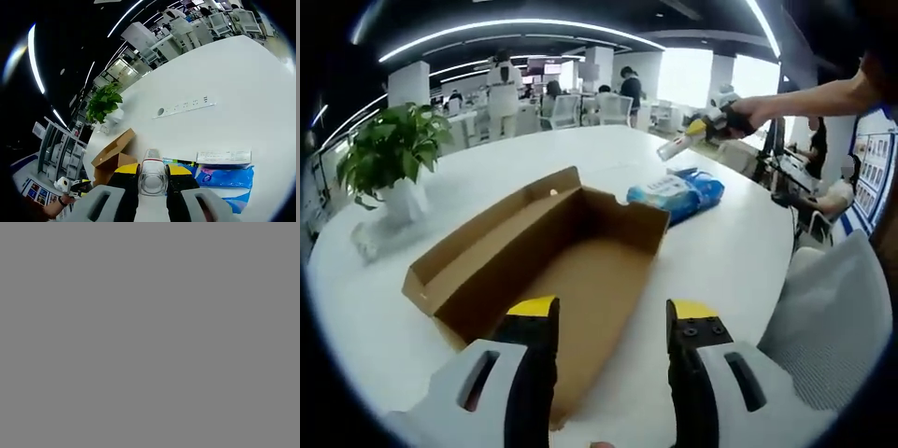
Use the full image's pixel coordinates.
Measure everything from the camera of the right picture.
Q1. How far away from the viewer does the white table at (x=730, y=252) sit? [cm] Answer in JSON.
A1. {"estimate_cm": 34.4}

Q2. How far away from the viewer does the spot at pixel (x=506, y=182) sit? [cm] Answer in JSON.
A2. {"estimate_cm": 50.6}

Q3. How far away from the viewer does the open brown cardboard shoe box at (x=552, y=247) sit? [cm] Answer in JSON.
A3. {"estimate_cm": 30.0}

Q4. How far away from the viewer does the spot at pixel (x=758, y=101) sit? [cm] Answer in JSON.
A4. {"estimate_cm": 28.5}

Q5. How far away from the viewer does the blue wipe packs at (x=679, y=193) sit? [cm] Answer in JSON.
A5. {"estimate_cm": 38.1}

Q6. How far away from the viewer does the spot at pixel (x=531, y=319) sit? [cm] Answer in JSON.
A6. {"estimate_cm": 8.0}

